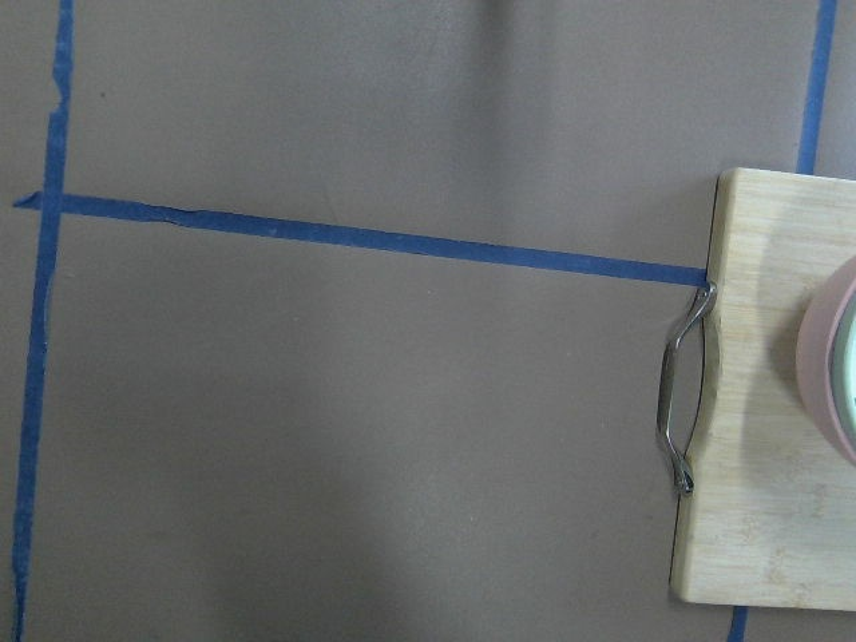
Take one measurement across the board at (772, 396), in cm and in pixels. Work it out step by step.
True size: about 23.7 cm
Endpoints: (763, 604), (782, 173)
Size in pixels = sqrt((782 - 763)^2 + (604 - 173)^2) = 431 px
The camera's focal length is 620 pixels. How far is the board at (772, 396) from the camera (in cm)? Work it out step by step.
Distance = focal length * true size / size in pixels = 620 * 23.7 / 431 = 34.1 cm
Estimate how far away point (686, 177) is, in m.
0.341
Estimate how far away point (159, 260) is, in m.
0.324
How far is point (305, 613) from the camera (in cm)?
34.0
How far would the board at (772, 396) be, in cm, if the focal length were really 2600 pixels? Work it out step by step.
Distance = focal length * true size / size in pixels = 2600 * 23.7 / 431 = 143.0 cm
